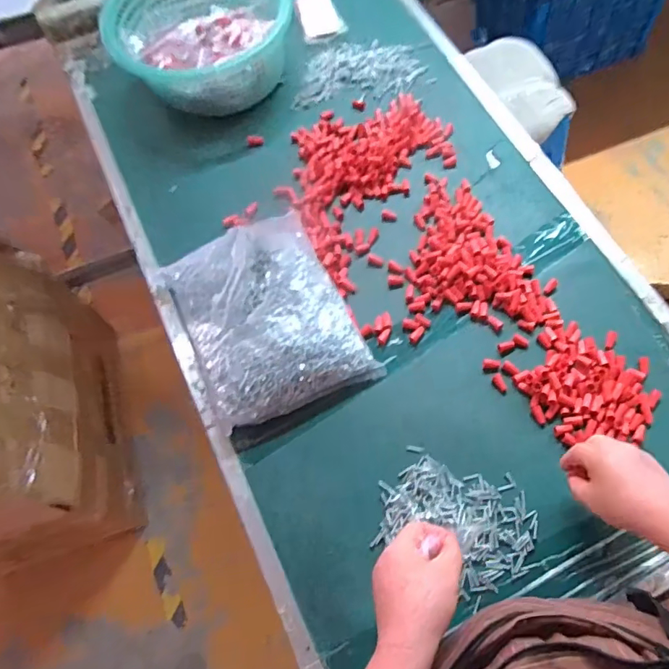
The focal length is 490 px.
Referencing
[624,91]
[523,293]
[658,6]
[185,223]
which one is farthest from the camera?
[624,91]

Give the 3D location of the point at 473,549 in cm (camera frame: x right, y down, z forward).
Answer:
(15.7, 24.1, 50.4)

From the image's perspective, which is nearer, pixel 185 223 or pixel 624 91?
pixel 185 223

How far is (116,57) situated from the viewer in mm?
856

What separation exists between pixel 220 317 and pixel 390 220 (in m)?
0.282

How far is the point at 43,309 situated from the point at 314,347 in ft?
2.977

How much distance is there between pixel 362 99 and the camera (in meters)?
0.857

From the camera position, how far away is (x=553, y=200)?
0.707 m

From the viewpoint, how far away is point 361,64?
2.914 ft

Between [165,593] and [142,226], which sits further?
[165,593]

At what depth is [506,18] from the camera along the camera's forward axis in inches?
70.38

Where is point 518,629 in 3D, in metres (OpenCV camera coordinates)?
(0.135, 0.217, 0.318)

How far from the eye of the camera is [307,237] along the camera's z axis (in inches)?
28.55

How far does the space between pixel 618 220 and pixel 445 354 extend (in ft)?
4.534

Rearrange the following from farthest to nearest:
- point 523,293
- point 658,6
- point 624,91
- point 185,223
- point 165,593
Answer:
point 624,91 → point 658,6 → point 165,593 → point 185,223 → point 523,293

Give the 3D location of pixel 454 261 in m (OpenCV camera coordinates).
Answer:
(0.171, -0.098, 0.672)

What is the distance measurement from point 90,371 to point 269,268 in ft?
2.935

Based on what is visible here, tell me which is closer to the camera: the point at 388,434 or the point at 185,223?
the point at 388,434

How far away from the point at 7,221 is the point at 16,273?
62.5cm

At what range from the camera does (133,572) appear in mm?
1258

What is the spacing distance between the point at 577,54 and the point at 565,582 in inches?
78.17

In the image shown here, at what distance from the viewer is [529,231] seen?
688 mm

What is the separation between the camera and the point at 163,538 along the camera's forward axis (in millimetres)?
1314
